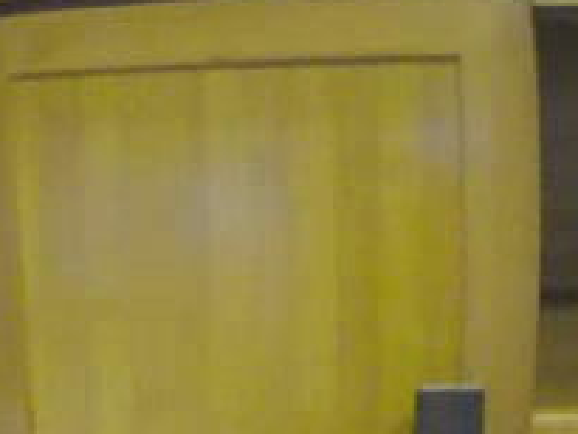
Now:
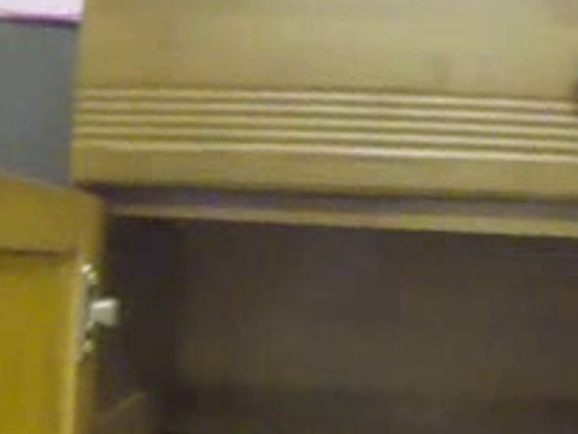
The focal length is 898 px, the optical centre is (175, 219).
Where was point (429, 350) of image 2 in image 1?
hidden
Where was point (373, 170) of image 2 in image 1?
out of view
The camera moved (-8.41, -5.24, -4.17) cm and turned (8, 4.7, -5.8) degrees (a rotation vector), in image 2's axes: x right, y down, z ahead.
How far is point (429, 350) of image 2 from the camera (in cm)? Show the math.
Match in image 1: hidden, so can't triangulate
Depth ~ 76.6 cm
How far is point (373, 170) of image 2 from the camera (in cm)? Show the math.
Match in image 1: out of view, so can't triangulate
Depth ~ 45.6 cm
